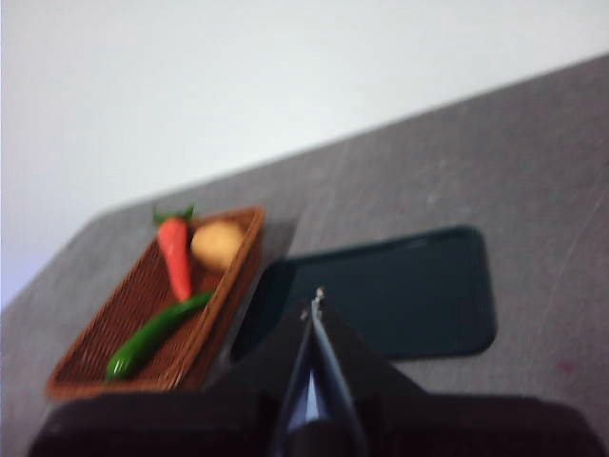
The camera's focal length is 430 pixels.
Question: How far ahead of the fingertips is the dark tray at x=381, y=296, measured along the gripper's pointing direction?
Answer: 28.0 cm ahead.

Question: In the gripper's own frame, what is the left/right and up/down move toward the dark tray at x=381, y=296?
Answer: The in-plane displacement from the gripper axis to the dark tray at x=381, y=296 amounts to 7.0 cm to the right and 15.3 cm down.

